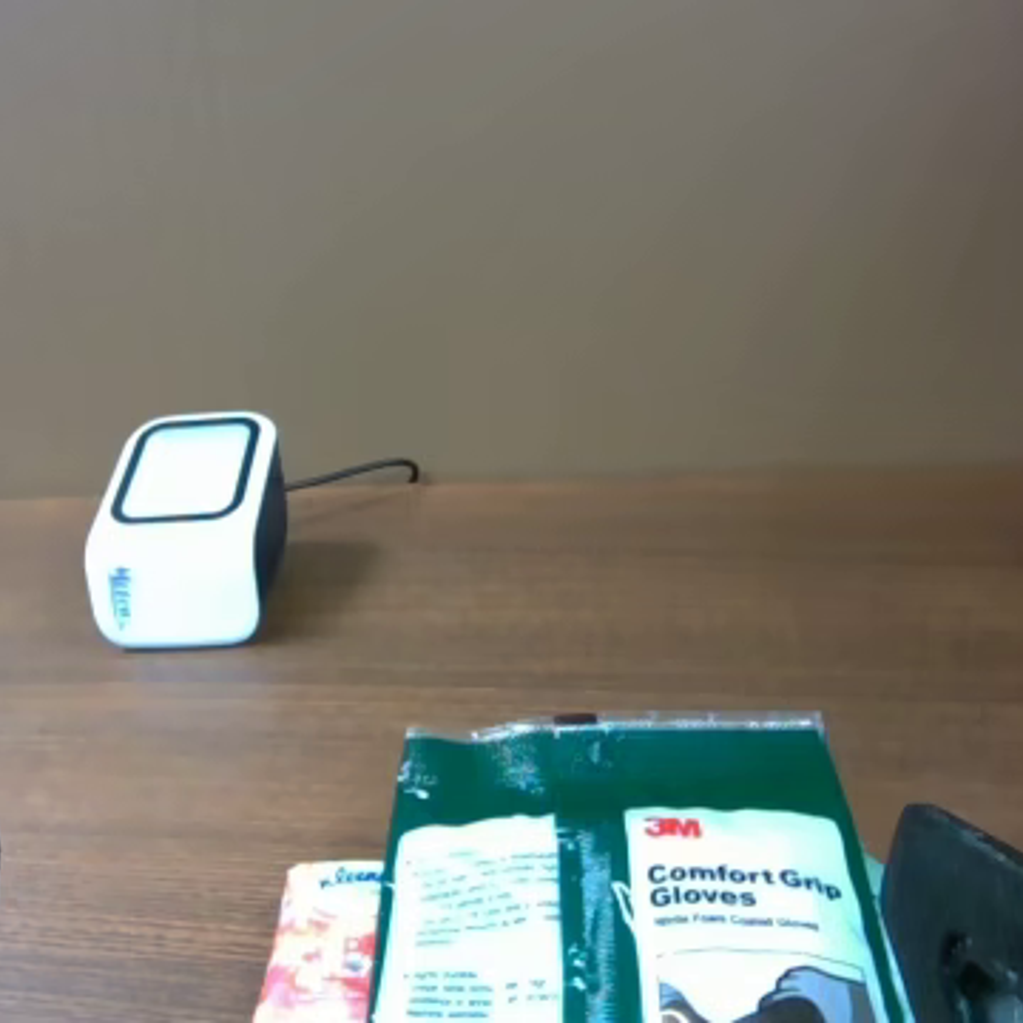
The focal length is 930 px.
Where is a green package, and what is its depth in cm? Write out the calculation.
Pixel: (629, 885)
Edge pixels: (387, 868), (862, 868)
Size in pixels = 862 - 387 = 475 px
Physical size ~ 13.2 cm
Distance = focal length * physical size / size in pixels = 930 * 13.2 / 475 = 25.8 cm
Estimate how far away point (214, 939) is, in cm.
31.0
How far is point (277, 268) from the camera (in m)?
0.594
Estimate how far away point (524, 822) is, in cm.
27.4
